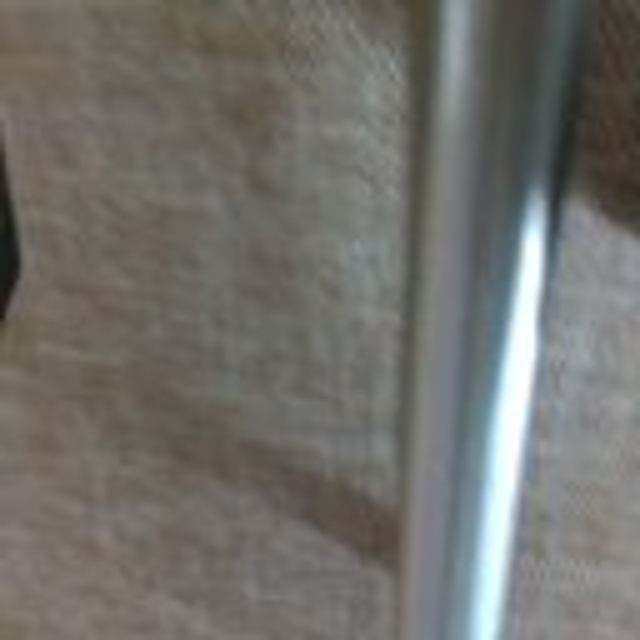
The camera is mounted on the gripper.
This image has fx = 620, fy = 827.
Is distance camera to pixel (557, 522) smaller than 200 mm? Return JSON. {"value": true}
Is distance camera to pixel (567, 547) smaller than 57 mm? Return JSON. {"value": false}
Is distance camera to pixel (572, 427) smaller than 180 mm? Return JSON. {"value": true}
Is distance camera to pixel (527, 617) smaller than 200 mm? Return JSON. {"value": true}
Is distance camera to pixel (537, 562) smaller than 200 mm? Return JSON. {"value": true}
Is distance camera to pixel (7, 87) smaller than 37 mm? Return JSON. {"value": false}
